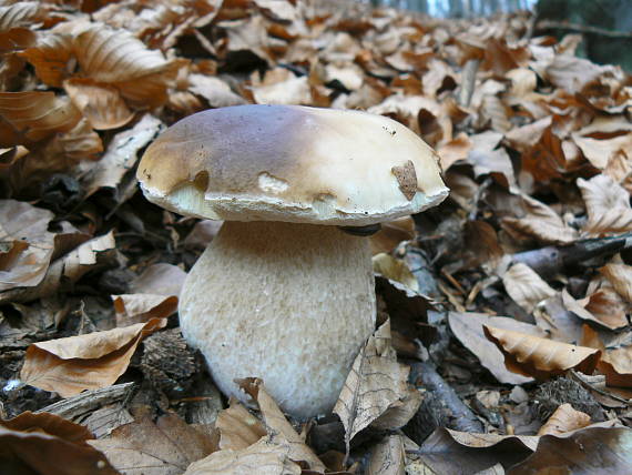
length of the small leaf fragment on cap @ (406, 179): 1.2 cm
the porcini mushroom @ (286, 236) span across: 10.9 cm
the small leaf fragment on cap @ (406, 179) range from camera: 19.5 cm
